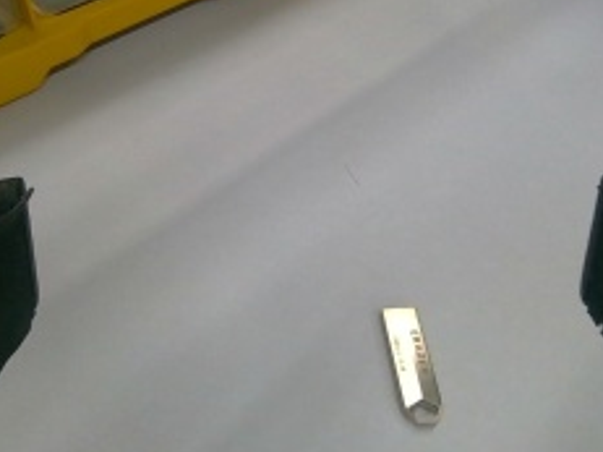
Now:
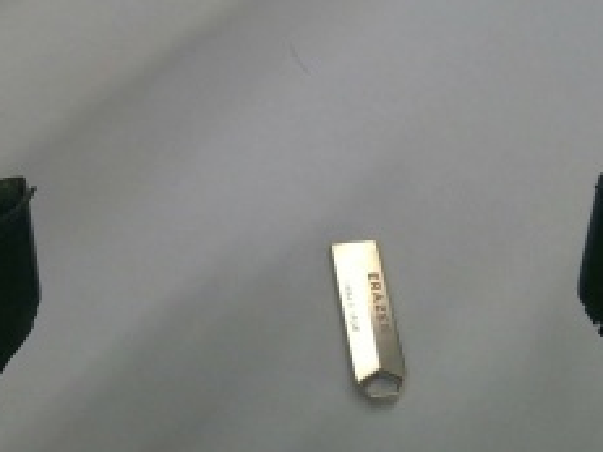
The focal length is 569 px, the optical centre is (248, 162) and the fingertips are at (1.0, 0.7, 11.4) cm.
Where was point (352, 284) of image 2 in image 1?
[399, 338]
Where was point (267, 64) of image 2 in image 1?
[327, 177]
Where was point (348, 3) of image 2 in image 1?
[387, 135]
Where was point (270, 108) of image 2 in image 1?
[330, 210]
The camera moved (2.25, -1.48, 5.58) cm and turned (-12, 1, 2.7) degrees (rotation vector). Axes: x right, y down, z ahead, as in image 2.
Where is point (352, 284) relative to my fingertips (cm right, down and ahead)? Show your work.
In image 1: (399, 338)
Lens distortion: small
With the camera's turn undone = (399, 338) rotated by (12, -1, -2.7) degrees = (388, 207)
Shift in y = 207 − 284 = -77 px
Pixels from centre = 207 − 162 = 45 px
Depth = (focal length × move down − pixels from centre × move ahead) ÷ shift = (569 × (-1.48) − 45 × 5.58) ÷ (-77) = (-842.12 − 251.1) ÷ (-77) = -1093.22 ÷ (-77) = 14.2 cm
Right of the camera = (x − centre x) × depth ÷ focal length = (352 − 248) × 14.2 ÷ 569 = 2.6 cm
Down from the camera = (y − centre y) × depth ÷ focal length = (284 − 162) × 14.2 ÷ 569 = 3.0 cm
From the fingertips = (right, down, depth) − fingertips = (2.6, 3.0, 14.2) − (1.0, 0.7, 11.4) = (1.6, 2.3, 2.8) cm
Between the fingers? no
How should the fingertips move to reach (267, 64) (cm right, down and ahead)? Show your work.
In image 1: (327, 177)
Lens distortion: small
With the camera's turn undone = (327, 177) rotated by (12, -1, -2.7) degrees = (316, 53)
Shift in x = 316 − 267 = 49 px
Pixels from centre = 316 − 248 = 68 px
Depth = (focal length × move right − pixels from centre × move ahead) ÷ shift = (569 × 2.25 − 68 × 5.58) ÷ 49 = (1280.25 − 379.44) ÷ 49 = 900.81 ÷ 49 = 18.4 cm
Right of the camera = (x − centre x) × depth ÷ focal length = (267 − 248) × 18.4 ÷ 569 = 0.6 cm
Down from the camera = (y − centre y) × depth ÷ focal length = (64 − 162) × 18.4 ÷ 569 = -3.2 cm
From the fingertips = (right, down, depth) − fingertips = (0.6, -3.2, 18.4) − (1.0, 0.7, 11.4) = (-0.4, -3.9, 7.0) cm
Between the fingers? no
